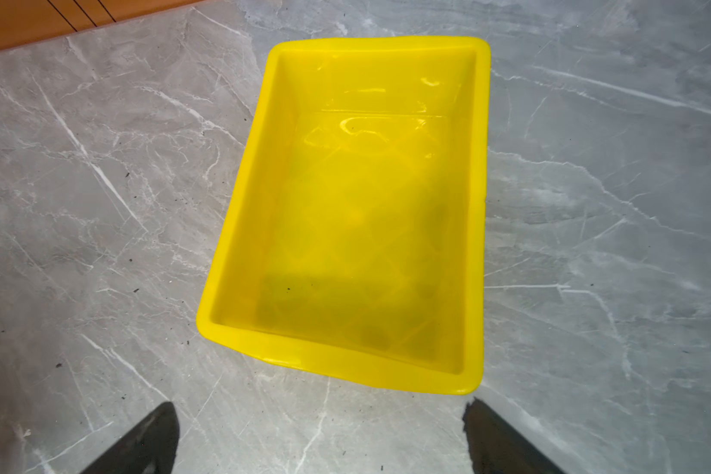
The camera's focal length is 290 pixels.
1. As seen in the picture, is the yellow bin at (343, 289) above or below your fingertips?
above
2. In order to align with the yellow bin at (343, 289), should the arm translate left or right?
right
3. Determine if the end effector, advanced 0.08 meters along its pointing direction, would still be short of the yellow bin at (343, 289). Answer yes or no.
yes
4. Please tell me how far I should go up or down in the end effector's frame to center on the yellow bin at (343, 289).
0.051 meters down
